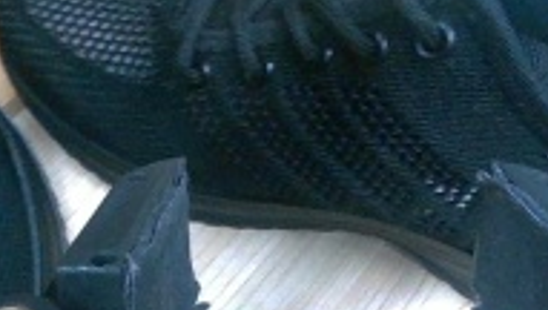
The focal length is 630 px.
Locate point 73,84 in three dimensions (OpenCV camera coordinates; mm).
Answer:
(-66, -23, 207)

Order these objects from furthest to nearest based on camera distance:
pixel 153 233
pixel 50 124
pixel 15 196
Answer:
pixel 50 124 → pixel 15 196 → pixel 153 233

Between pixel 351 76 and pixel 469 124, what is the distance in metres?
0.031

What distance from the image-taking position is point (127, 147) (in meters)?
0.212

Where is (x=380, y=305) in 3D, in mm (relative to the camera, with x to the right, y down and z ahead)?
(38, 54, 219)

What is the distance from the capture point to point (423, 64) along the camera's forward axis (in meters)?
0.148

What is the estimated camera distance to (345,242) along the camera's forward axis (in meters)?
0.229

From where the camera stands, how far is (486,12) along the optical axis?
0.139 m

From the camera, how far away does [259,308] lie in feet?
0.721

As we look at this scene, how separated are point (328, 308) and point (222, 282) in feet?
0.129

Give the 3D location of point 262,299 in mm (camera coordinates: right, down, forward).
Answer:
(-4, 52, 221)

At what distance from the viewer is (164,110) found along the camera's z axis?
0.194m

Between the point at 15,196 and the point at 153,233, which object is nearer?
the point at 153,233

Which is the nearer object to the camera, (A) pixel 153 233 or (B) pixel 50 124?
(A) pixel 153 233

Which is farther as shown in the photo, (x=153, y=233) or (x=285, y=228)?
(x=285, y=228)

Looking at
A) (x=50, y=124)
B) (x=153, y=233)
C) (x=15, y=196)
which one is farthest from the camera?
(x=50, y=124)

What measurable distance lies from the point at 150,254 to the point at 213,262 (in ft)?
0.489

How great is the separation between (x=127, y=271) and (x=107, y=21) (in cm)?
14.6

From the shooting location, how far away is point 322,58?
0.160m

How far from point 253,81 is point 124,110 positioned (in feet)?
0.172

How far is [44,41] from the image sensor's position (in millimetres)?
209

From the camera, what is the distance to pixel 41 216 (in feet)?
0.658

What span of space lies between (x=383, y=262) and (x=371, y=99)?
87 millimetres
